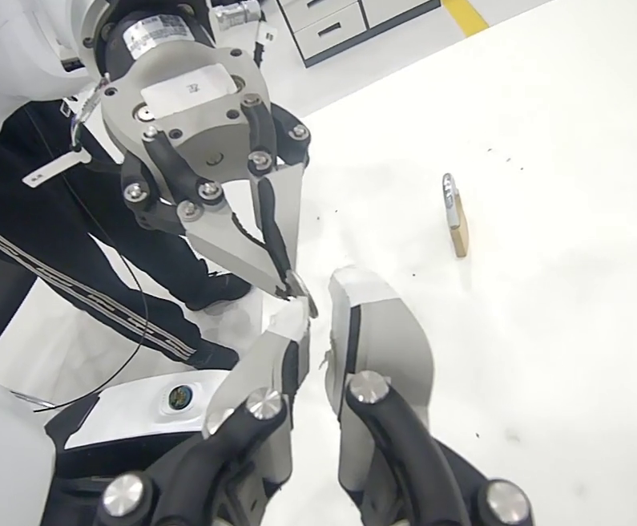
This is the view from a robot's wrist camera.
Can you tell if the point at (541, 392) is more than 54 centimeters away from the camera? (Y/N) N.
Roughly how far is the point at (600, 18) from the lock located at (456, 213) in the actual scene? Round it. 31 centimeters.
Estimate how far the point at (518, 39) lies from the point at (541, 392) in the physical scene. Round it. 40 centimeters.
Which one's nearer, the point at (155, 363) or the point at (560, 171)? The point at (560, 171).
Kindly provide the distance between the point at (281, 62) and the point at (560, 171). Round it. 253 centimeters.
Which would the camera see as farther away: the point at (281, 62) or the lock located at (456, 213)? The point at (281, 62).
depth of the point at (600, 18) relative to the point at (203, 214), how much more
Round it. 25 centimeters.
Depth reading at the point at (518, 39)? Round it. 44 centimeters.
